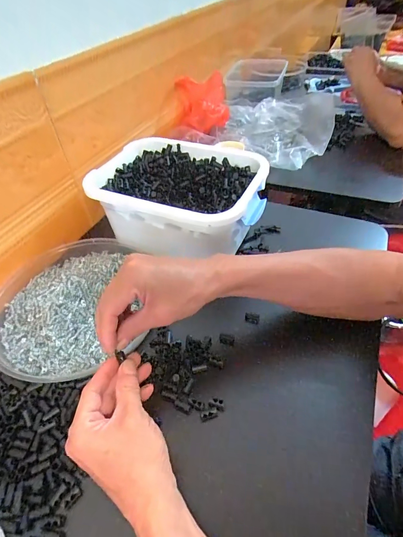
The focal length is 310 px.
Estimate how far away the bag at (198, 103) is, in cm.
72.9
